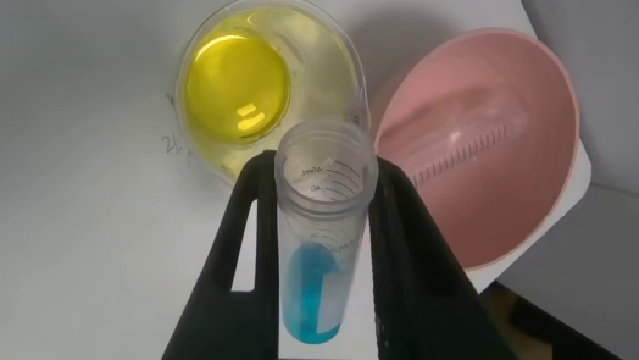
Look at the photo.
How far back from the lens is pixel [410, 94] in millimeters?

279

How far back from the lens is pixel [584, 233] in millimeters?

479

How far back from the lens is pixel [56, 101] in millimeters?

220

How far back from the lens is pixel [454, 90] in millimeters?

287

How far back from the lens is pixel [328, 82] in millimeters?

275

